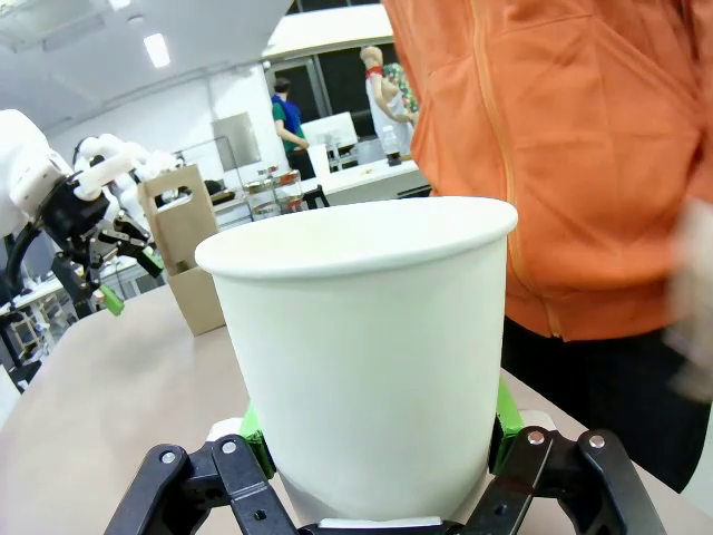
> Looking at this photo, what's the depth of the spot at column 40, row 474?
Close to 11 inches.
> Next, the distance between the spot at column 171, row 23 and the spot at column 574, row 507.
roughly 170 inches
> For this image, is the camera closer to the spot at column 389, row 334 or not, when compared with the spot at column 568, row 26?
Yes.
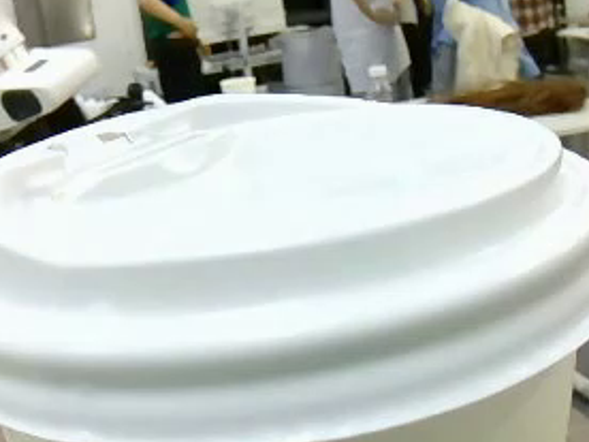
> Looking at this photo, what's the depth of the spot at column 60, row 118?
Close to 22 inches.
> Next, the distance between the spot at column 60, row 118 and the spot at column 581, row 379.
roughly 88 inches
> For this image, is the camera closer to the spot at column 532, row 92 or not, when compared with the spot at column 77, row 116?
No.
